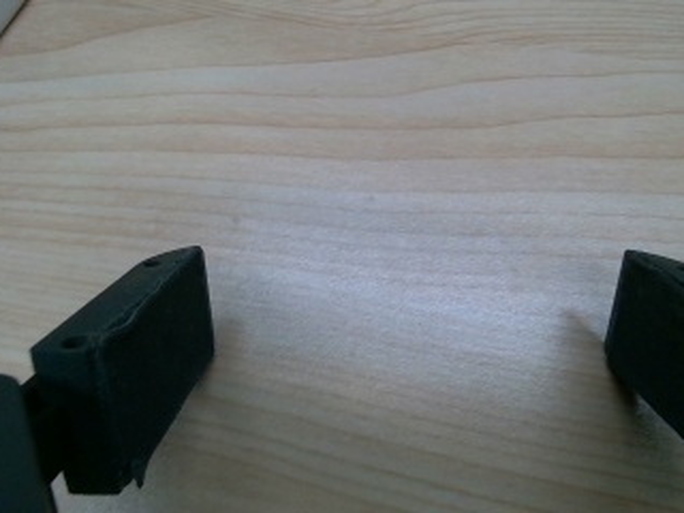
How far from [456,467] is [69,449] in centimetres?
6.5

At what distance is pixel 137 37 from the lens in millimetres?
146

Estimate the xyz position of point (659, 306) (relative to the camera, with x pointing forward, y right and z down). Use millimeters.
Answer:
(73, 52, 8)

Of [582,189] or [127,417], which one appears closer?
[127,417]

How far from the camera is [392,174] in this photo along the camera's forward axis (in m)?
0.119

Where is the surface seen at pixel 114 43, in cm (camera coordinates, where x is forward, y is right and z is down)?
(14.5, -6.9, -6.5)

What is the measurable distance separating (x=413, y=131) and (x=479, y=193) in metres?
0.025

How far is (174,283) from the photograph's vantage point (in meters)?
0.078

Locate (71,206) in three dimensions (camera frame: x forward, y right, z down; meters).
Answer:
(0.119, -0.067, -0.013)

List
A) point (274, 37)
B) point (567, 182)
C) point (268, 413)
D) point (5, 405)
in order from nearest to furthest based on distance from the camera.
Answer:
point (5, 405) < point (268, 413) < point (567, 182) < point (274, 37)

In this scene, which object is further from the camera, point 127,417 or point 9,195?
point 9,195

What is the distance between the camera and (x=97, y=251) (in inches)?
4.47

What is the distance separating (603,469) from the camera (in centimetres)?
8.6

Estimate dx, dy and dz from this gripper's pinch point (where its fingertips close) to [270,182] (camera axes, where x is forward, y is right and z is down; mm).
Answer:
(8, -33, -25)

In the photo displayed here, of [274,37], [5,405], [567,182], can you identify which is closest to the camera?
[5,405]

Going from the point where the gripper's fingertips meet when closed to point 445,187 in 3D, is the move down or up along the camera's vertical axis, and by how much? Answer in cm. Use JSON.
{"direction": "up", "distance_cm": 2.4}

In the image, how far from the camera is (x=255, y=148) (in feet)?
0.410

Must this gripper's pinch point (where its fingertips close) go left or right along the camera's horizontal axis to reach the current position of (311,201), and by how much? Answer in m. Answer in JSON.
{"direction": "left", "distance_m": 0.023}

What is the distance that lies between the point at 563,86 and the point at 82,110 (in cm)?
13.7

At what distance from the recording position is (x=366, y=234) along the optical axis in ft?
0.367

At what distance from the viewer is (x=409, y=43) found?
0.140 m

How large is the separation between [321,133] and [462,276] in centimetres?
5.4

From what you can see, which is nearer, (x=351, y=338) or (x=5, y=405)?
(x=5, y=405)

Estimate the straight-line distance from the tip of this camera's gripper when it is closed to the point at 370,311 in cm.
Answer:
1.4

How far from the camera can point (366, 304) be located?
104 millimetres

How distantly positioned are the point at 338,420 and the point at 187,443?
30 mm

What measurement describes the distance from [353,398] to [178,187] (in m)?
0.069
